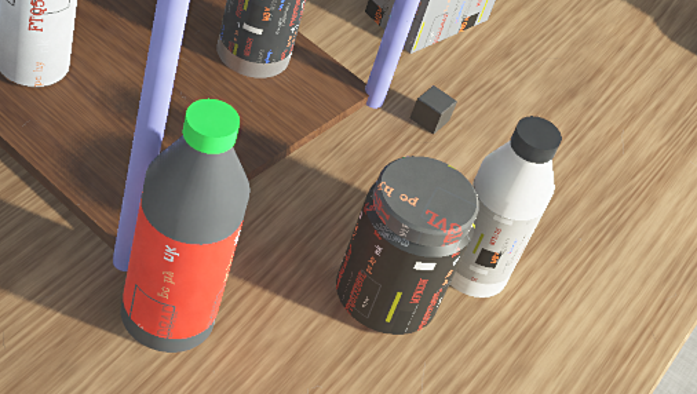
Which is nearer to us in this shot, the cube seen at (433, 109) or the point at (455, 218)? The point at (455, 218)
Give me the range from the camera to the point at (542, 145). (in m) 0.832m
how far away is the cube seen at (433, 109) from the jar seen at (407, 244)
(in m) 0.219m
Could you estimate how far the jar seen at (407, 244) is from the camera in m? 0.814m
When you look at this picture and think about how far things are from the camera, which would you say is nearer, the point at (491, 159) or the point at (473, 160)? The point at (491, 159)
Does the camera see the point at (300, 110) from a shorter distance than the point at (211, 120)? (Y/N) N
